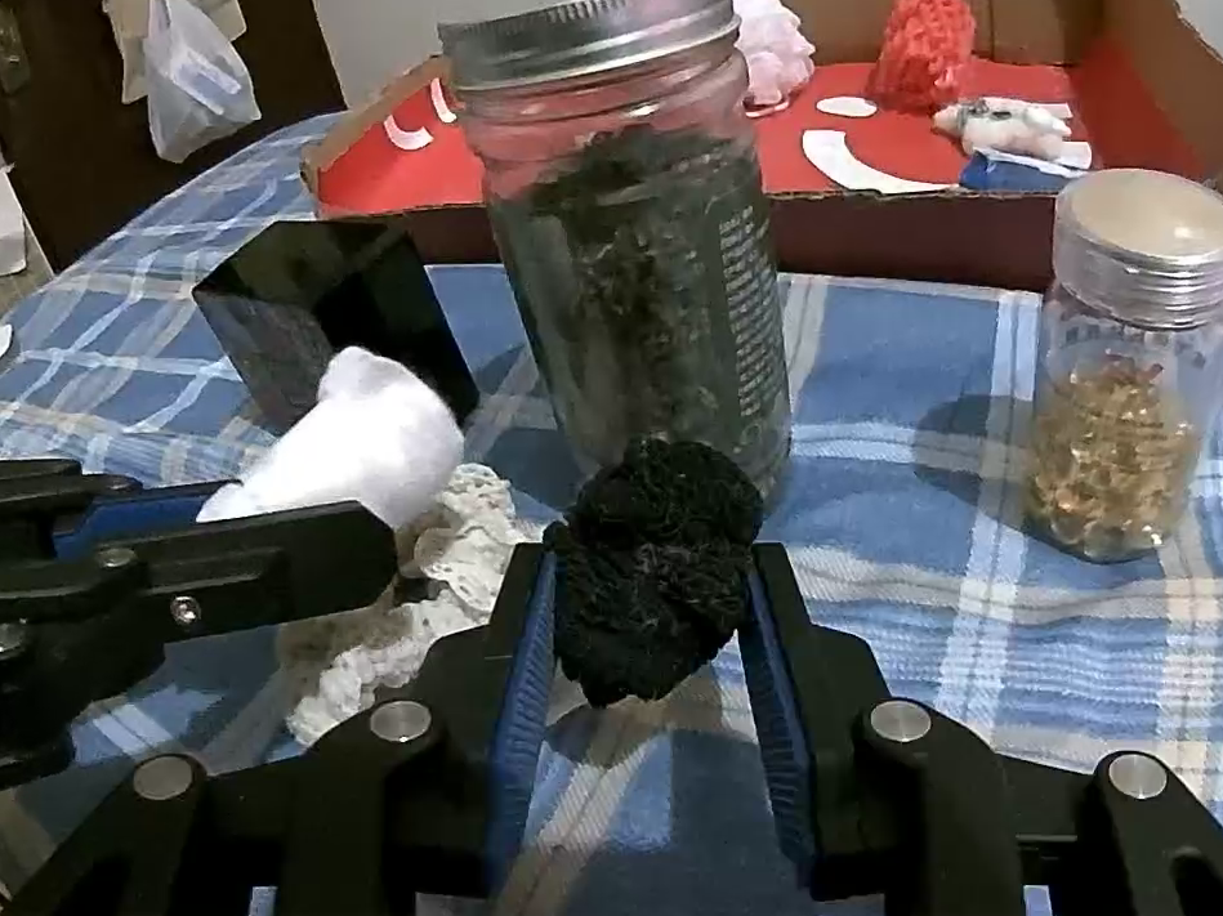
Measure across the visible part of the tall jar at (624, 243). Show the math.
Physical span ≈ 5.3 cm
Edges: (506, 266), (766, 216)
Apparent span = √((766 - 506)² + (266 - 216)²) = 265 px
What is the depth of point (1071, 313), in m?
0.14
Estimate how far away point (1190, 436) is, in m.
0.14
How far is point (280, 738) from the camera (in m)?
0.16
